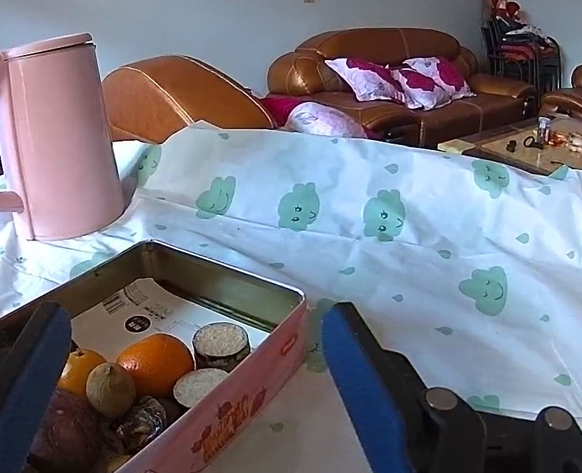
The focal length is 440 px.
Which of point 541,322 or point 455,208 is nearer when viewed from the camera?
point 541,322

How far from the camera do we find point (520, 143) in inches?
70.66

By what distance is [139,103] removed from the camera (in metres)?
1.44

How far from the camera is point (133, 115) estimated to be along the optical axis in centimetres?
149.2

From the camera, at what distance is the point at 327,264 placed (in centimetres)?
39.2

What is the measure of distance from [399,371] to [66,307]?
0.26 m

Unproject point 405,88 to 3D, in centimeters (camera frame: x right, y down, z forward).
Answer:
(75.4, -90.0, 259.8)

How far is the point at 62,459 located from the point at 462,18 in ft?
15.09

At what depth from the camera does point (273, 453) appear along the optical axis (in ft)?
0.72

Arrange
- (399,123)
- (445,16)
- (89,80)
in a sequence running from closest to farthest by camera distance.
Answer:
(89,80), (399,123), (445,16)

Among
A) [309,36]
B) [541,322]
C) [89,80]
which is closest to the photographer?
[541,322]

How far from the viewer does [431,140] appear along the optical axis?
242.3 centimetres

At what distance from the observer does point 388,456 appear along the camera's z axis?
81mm

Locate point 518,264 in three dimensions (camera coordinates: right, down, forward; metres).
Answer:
(0.213, 0.029, 0.369)

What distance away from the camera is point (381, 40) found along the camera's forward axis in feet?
9.67

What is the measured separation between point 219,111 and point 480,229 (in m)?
1.05

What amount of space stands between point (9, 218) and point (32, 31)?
201.5 cm

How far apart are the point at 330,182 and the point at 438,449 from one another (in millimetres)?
417

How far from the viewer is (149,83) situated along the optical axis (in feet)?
4.50

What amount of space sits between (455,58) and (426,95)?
40.09 inches

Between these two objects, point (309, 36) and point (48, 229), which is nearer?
point (48, 229)

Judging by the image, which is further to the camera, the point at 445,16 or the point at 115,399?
the point at 445,16

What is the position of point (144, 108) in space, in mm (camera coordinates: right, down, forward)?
(-500, -446, 1417)
